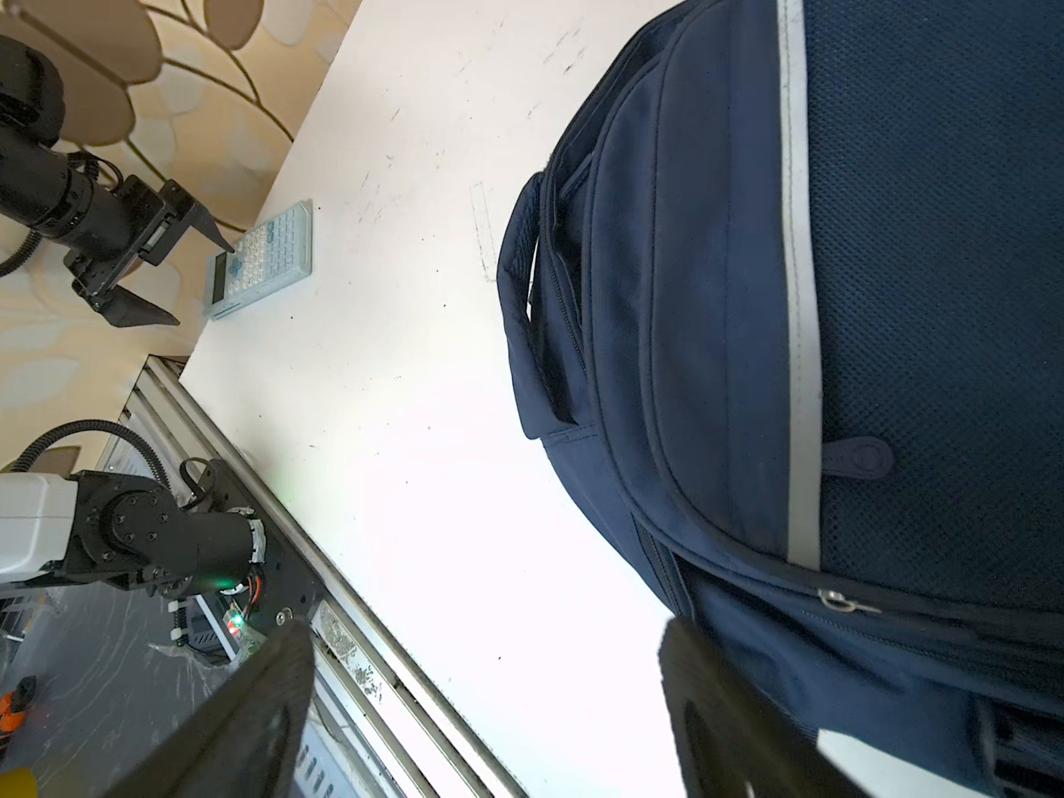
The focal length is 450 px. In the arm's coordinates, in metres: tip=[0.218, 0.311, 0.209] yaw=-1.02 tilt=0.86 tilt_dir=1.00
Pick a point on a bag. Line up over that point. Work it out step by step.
Bag: at (806, 275)
Spot straight below the gripper: (629, 567)
Offset right in the picture ~ 0.090 m
Offset up in the picture ~ 0.106 m
Picture right, in the arm's axes = (cos(yaw), sin(yaw)) = (cos(-1.02), sin(-1.02)) = (0.523, -0.852)
Picture up, in the arm's axes = (-sin(yaw), cos(yaw)) = (0.852, 0.523)
Move = offset right * picture right + offset up * picture up = 0.090 * (0.523, -0.852) + 0.106 * (0.852, 0.523) = (0.137, -0.021) m
New position = tip + move = (0.218, 0.311) + (0.137, -0.021) = (0.355, 0.290) m
Length of the move = sqrt(0.137**2 + (-0.021)**2) = 0.139 m
Lined up before moving (within 0.02 m)? 0.139 >= 0.02, so no
